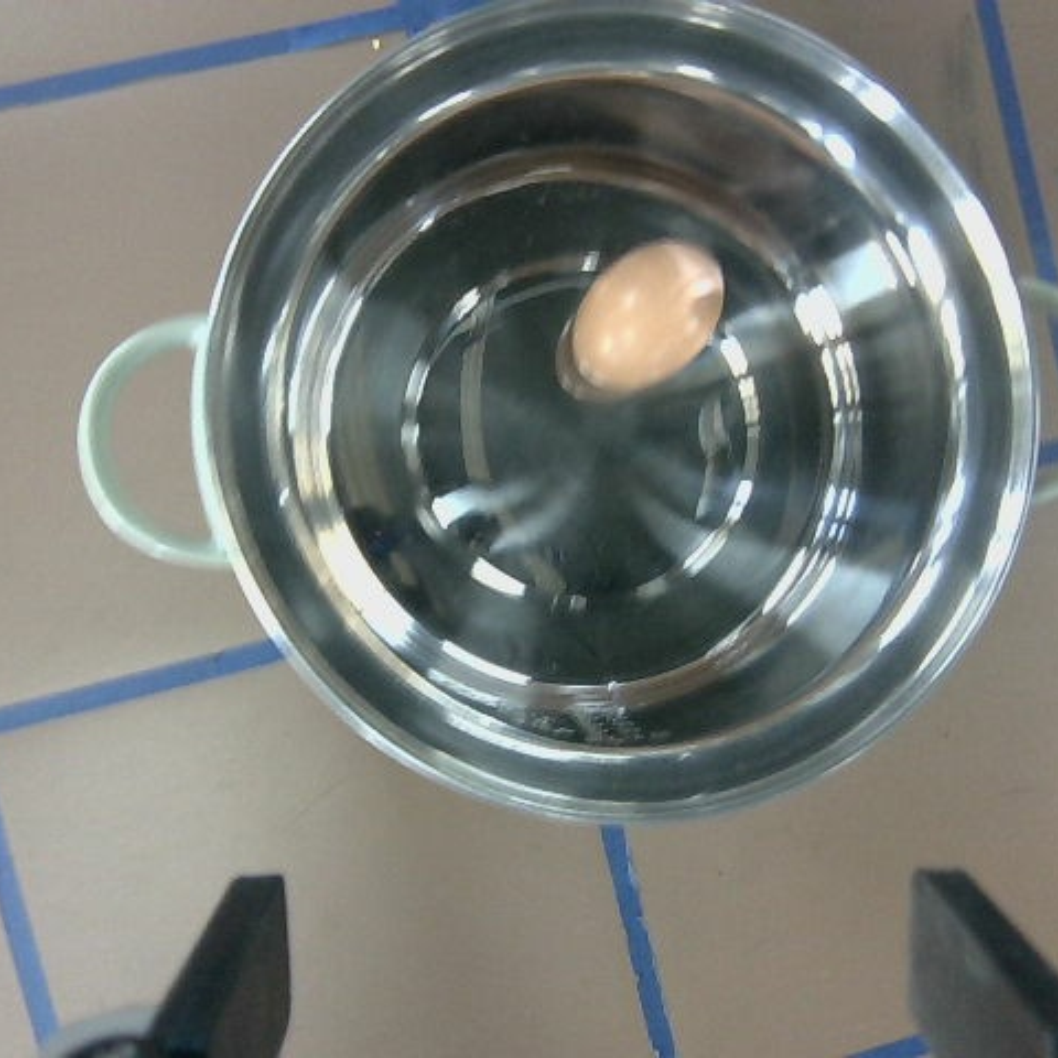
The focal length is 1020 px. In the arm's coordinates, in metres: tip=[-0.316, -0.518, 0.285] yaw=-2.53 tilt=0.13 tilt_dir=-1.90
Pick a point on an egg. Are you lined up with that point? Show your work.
Egg: at (651, 309)
Spot straight below the gripper: (502, 708)
Gap right in the picture: about 0.050 m
Gap up in the picture: about 0.122 m
Picture right, in the arm's axes = (cos(yaw), sin(yaw)) = (cos(-2.53), sin(-2.53)) = (-0.819, -0.574)
Picture up, in the arm's axes = (-sin(yaw), cos(yaw)) = (0.574, -0.819)
Move = gap right * picture right + gap up * picture up = 0.050 * (-0.819, -0.574) + 0.122 * (0.574, -0.819) = (0.029, -0.129) m
Target = tip + move = (-0.316, -0.518) + (0.029, -0.129) = (-0.287, -0.647) m
Length of the move = sqrt(0.029^2 + (-0.129)^2) = 0.132 m
Lined up (within 0.02 m)? 0.132 >= 0.02, so no
